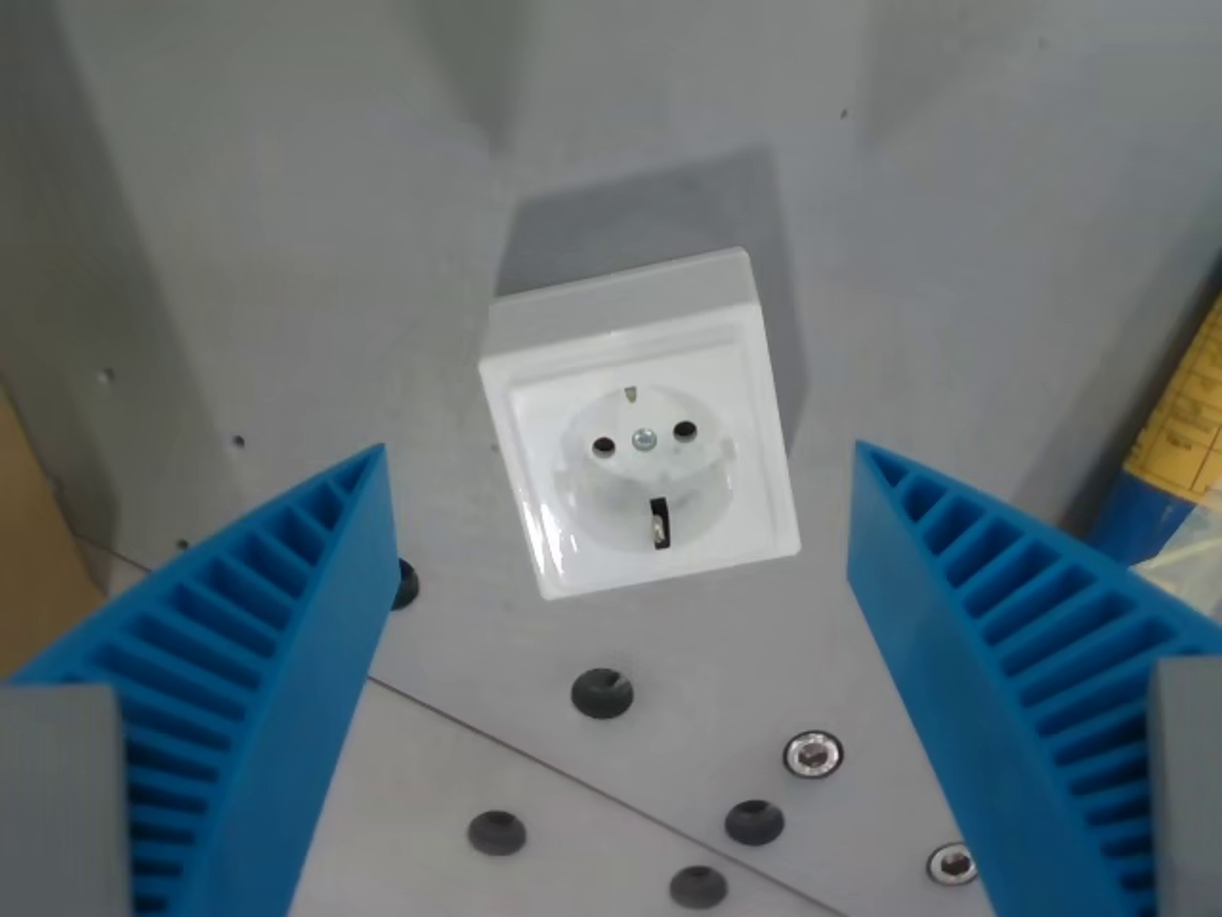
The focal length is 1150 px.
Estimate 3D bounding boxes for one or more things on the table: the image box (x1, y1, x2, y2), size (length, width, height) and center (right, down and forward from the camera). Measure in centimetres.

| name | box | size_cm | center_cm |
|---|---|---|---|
| white power socket | [479, 248, 800, 598] | [6.1, 6.0, 4.8] | [0.8, -1.1, 27.3] |

